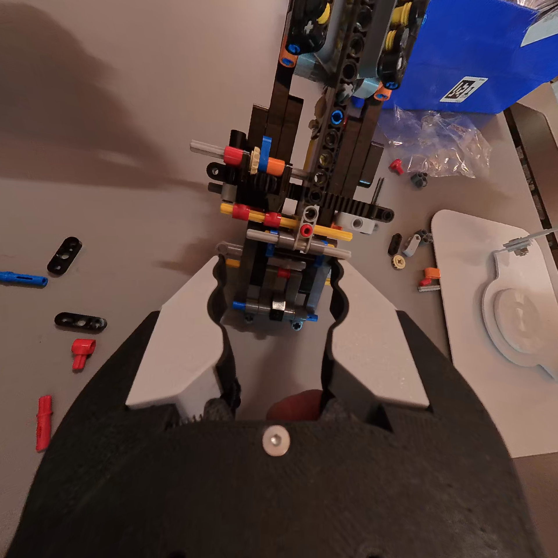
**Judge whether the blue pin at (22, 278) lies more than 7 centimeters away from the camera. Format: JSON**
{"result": true}

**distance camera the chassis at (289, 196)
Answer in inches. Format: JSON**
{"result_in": 4.6}

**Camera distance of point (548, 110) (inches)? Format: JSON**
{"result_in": 15.9}

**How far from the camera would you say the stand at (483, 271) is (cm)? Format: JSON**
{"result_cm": 24.2}

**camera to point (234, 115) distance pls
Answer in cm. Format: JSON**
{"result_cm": 20.5}

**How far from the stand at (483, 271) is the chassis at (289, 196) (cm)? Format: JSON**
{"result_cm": 24.2}

